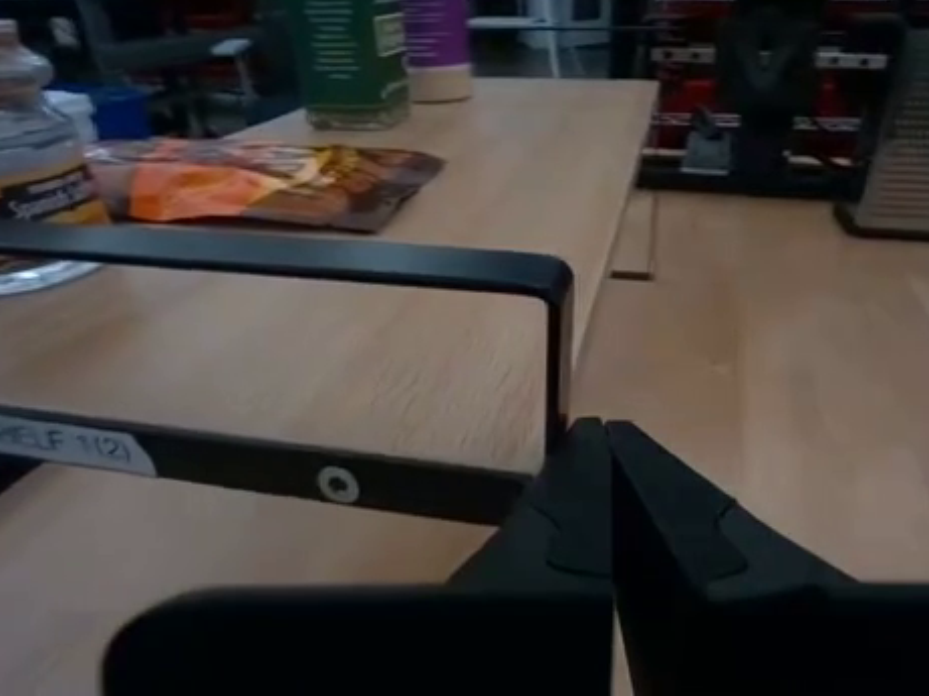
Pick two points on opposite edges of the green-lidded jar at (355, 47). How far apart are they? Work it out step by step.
True span ~ 5.0 cm
Edges: (295, 52), (404, 43)
Span in pixels = sqrt((404 - 295)**2 + (52 - 43)**2) = 109 px
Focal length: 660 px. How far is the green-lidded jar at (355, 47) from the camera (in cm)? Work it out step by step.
Depth = focal length * true span / span in pixels = 660 * 5.0 / 109 = 30.3 cm
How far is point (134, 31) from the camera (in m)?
3.281
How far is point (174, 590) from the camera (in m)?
0.262
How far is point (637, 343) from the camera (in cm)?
43.3
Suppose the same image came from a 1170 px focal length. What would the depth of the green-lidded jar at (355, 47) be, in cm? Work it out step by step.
Depth = focal length * true span / span in pixels = 1170 * 5.0 / 109 = 53.7 cm
